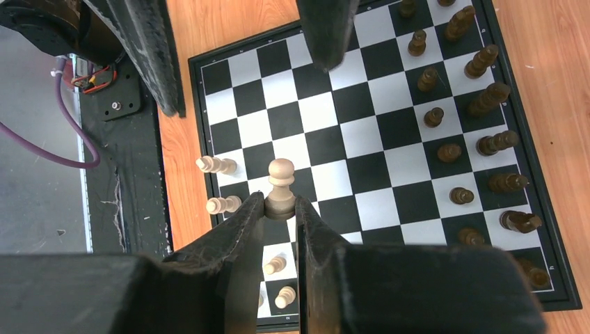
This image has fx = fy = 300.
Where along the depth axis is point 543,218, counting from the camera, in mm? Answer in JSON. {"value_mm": 249}
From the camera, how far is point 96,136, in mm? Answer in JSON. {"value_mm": 407}
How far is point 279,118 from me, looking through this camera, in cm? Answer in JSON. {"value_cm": 31.8}
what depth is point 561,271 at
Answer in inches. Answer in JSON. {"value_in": 9.5}
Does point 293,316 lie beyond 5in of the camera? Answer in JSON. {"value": true}
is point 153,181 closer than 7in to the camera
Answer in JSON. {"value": false}
